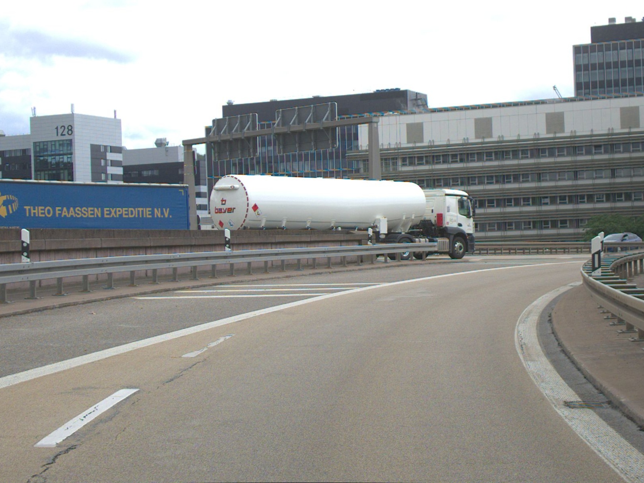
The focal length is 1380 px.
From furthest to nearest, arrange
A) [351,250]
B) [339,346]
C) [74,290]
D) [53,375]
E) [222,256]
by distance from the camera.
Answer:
1. [351,250]
2. [222,256]
3. [74,290]
4. [339,346]
5. [53,375]

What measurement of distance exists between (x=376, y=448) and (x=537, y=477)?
1.38 m

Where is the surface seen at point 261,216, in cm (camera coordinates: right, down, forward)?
(-228, -94, 5207)

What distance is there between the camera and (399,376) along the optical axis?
13899mm

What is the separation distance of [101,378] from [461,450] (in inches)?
188

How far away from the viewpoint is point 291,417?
427 inches

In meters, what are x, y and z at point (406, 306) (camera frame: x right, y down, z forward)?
(1.55, 1.18, 25.17)

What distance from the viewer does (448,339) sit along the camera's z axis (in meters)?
18.4

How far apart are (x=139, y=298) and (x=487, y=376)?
12.9m

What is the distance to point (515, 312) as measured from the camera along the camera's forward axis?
2407cm

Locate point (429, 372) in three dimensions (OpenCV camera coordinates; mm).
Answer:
(1113, 1346, 14315)

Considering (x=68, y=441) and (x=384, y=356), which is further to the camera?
(x=384, y=356)

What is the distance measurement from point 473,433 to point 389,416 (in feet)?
3.22

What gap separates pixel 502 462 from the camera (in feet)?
29.3

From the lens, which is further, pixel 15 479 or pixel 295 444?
pixel 295 444

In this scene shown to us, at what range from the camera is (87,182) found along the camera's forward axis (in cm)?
6455

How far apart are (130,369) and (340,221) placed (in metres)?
41.3

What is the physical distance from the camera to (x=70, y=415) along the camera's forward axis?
10.8 meters

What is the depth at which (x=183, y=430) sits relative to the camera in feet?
33.1

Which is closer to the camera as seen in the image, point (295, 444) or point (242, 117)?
point (295, 444)

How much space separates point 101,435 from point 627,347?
26.8 ft

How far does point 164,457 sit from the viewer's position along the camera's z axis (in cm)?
895

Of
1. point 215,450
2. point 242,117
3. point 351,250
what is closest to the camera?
point 215,450
